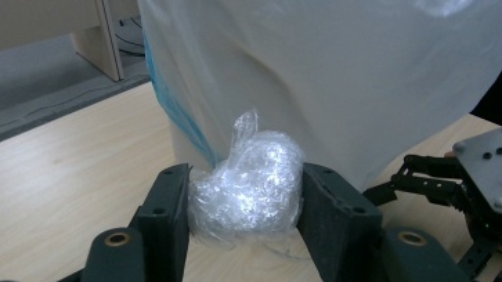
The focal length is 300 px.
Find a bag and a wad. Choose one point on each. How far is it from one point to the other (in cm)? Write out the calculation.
Bag: pixel (345, 71), depth ≈ 14.3 cm
Wad: pixel (246, 187), depth ≈ 9.7 cm
Gap across the image ≈ 7.4 cm
Depth gap = 14.3 − 9.7 = 4.6 cm
Distance = √(gap across the image² + depth gap²) = √(7.4² + 4.6²) = 8.7 cm
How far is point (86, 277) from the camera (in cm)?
5.7
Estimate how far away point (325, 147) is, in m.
0.182
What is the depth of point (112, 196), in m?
0.324
